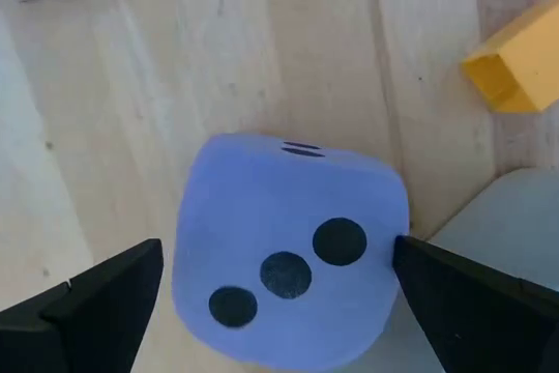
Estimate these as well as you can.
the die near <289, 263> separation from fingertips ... 0.6 cm
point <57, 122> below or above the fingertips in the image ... above
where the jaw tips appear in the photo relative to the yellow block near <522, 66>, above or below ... below
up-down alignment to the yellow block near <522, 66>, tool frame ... up 5.6 cm
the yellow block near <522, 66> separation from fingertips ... 12.1 cm
